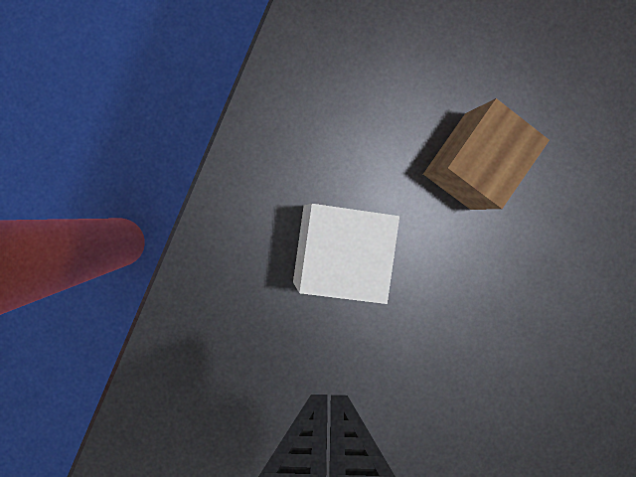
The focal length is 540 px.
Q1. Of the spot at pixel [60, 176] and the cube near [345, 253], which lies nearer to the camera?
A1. the cube near [345, 253]

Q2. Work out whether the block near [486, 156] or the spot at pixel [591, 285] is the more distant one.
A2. the spot at pixel [591, 285]

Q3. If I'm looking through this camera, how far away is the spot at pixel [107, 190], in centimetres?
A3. 99.8 centimetres

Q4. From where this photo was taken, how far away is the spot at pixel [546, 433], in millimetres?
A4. 267 millimetres

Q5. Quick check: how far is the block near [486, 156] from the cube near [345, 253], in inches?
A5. 2.8 inches

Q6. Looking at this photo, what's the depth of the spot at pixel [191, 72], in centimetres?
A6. 100.7 centimetres

